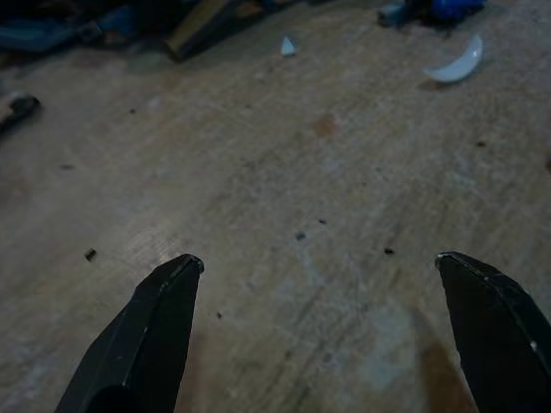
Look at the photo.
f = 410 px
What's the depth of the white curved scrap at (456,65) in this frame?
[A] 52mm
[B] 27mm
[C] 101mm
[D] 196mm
[D]

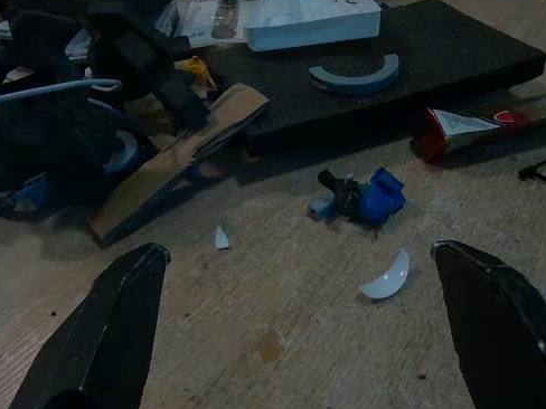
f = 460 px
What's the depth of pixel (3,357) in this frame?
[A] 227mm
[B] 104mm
[A]

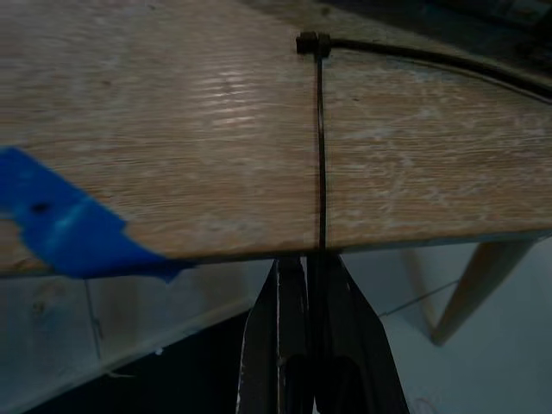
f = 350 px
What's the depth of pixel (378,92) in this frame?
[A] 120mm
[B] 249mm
[A]

